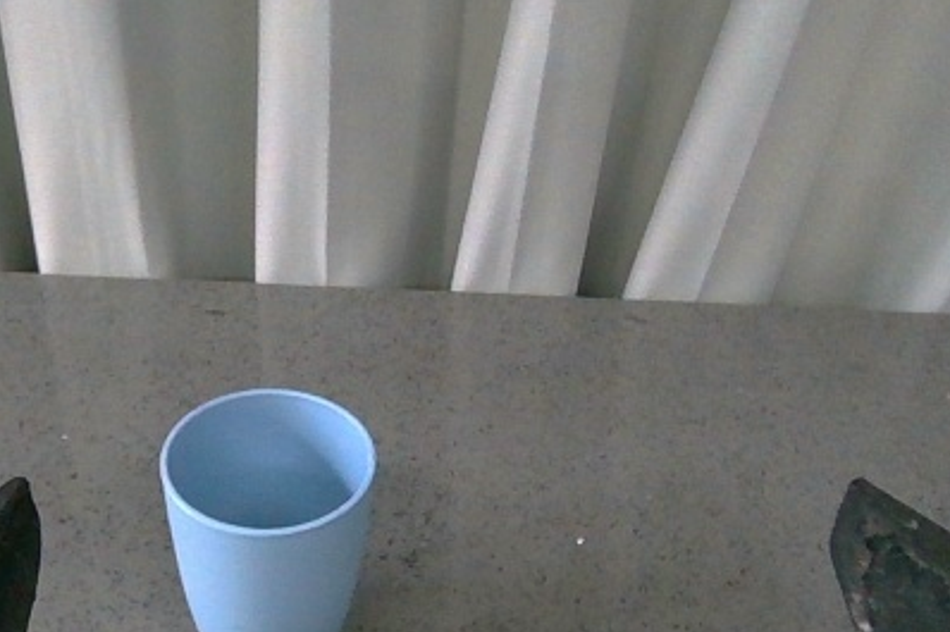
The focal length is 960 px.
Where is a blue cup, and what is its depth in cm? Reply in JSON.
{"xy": [270, 537], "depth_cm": 31.0}
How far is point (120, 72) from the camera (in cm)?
56.4
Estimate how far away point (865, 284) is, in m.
0.661
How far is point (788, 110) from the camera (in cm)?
56.9
